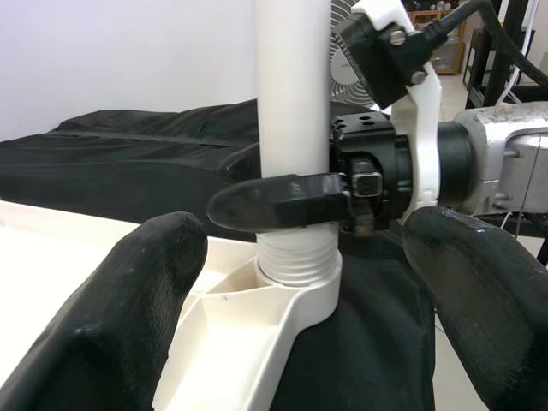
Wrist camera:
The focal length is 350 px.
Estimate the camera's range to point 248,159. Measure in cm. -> 20.0cm
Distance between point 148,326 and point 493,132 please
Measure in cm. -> 17.0cm
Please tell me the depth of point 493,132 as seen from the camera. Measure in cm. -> 16.4cm
